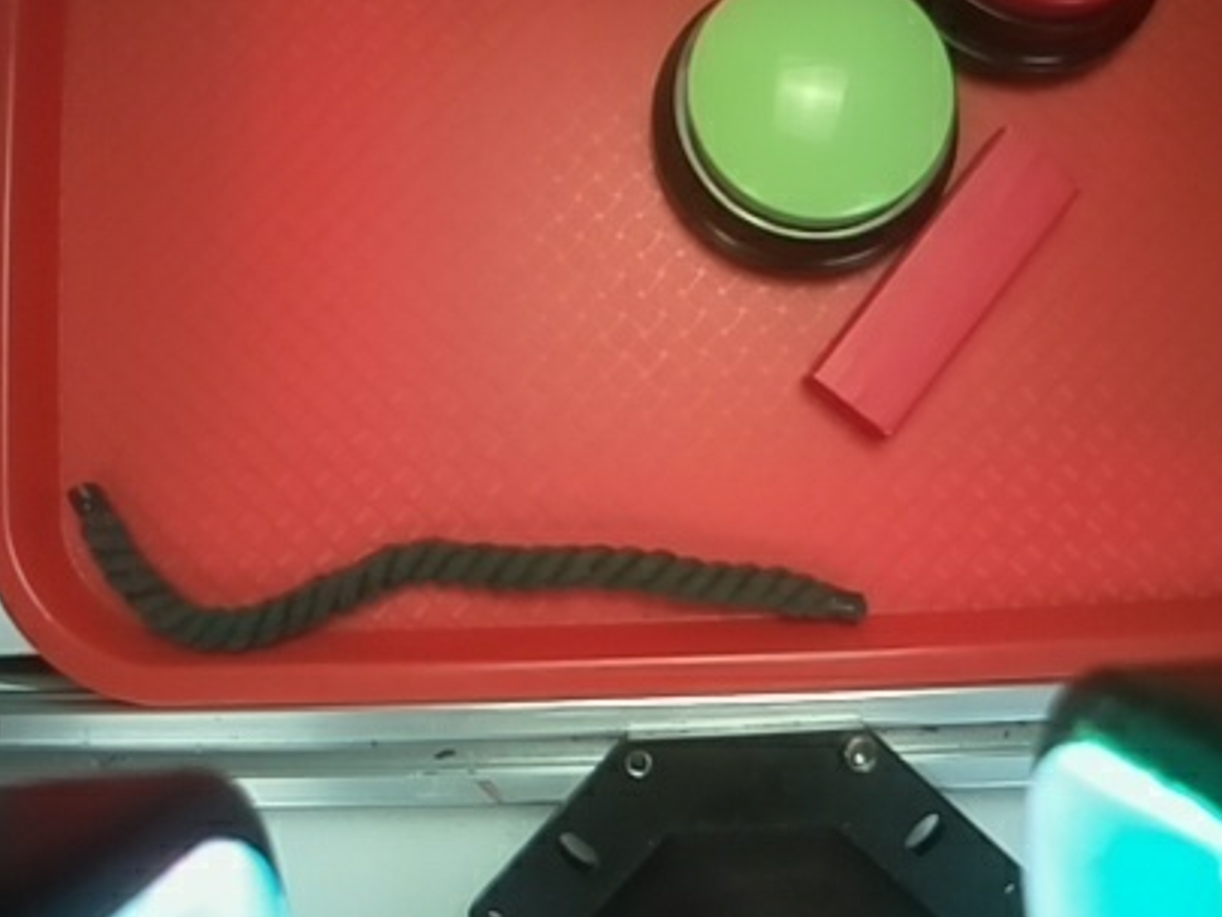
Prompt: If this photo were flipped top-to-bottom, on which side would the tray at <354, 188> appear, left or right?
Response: Left.

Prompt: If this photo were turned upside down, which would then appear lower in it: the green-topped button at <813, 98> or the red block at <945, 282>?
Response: The green-topped button.

